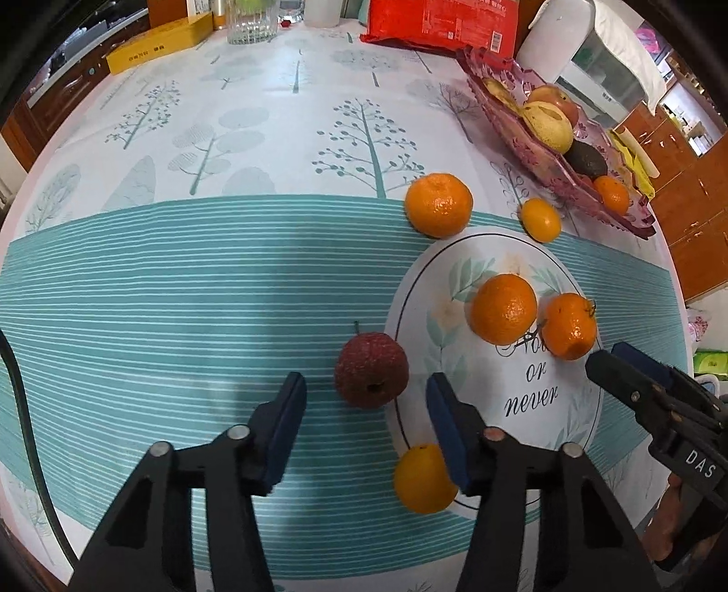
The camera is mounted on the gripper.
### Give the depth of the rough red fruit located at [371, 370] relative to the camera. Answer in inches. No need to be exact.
4 in.

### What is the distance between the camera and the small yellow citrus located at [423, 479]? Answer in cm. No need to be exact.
10 cm.

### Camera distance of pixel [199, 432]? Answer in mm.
113 mm.

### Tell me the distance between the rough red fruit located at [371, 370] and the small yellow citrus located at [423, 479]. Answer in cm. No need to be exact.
5 cm.

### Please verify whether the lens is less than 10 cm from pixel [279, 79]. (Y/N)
N.

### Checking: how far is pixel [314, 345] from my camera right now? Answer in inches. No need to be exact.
5 in.

